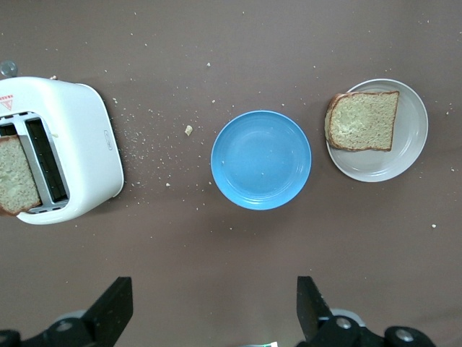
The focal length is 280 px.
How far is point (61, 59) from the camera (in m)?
0.533
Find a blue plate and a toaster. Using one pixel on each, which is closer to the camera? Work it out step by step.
Blue plate: at (260, 162), depth ≈ 56.8 cm
Toaster: at (58, 118), depth ≈ 40.3 cm
Compare the depths: 40.3 < 56.8
Closer to the camera: toaster
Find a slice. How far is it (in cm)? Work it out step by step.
Position in the image: (359, 117)
Opposite edges: (362, 92), (362, 150)
Size in pixels = 150 − 92 = 58 px
Real size ≈ 10.7 cm
Depth = focal length × real size / size in pixels = 280 × 10.7 / 58 = 51.7 cm
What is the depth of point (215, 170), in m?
0.556
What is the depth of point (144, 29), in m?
0.522
